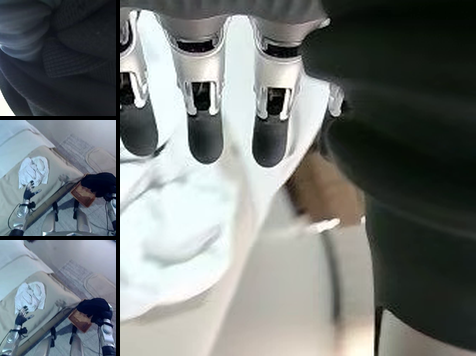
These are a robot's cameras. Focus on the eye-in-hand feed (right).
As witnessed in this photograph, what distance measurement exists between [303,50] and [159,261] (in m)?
0.365

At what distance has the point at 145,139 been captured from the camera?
166 millimetres

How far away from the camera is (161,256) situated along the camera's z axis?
39.1cm

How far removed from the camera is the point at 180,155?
18.19 inches

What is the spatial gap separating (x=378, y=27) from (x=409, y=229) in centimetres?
2.6

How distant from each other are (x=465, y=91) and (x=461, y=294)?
0.026m

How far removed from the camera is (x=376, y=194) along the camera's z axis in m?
0.065

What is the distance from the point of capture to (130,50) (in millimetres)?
123

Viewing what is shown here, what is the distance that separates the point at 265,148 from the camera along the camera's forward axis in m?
0.177

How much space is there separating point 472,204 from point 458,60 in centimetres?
1.6

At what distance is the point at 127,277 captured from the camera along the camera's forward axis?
14.42 inches

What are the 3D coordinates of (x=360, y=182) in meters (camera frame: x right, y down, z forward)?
(0.009, 0.001, 0.067)

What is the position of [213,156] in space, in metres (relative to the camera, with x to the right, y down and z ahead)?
(-0.035, -0.008, 0.180)

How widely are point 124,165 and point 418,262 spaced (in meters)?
0.340

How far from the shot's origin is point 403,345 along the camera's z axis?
67mm

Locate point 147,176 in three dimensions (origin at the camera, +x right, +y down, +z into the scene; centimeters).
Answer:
(-14.1, -0.2, 40.1)

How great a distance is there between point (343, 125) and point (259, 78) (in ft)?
0.295

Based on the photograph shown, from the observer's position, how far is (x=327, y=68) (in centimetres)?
6.6
